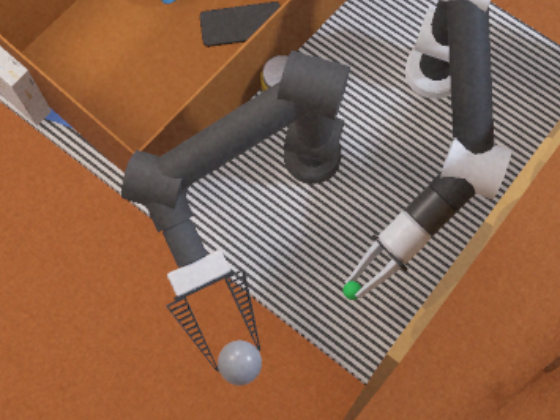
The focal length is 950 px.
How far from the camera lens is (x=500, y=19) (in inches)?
71.13

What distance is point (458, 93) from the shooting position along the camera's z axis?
145.5 centimetres

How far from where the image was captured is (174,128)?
5.069 feet

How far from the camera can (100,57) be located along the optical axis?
1.783m

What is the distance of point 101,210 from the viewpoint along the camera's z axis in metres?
2.677

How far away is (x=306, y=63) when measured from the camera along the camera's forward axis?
131.9 centimetres

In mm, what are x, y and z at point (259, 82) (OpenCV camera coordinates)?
(-38, -234, 1736)

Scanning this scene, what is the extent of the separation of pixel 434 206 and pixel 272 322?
1167 mm

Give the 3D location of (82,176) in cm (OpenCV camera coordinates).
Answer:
(-56.7, -9.8, 270.8)

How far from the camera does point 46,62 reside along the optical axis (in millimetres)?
1780

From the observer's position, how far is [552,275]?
2.621 meters

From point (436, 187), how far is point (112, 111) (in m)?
0.628
